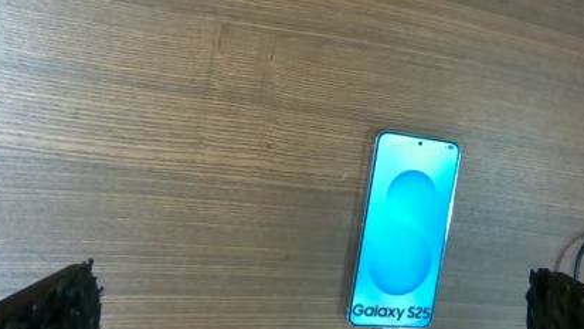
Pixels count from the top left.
farther of the spot at <3, 165> and the spot at <408, 166>: the spot at <408, 166>
farther of the spot at <349, 314> and the spot at <17, 132>: the spot at <349, 314>
farther of the spot at <462, 194> and the spot at <231, 101>: the spot at <462, 194>
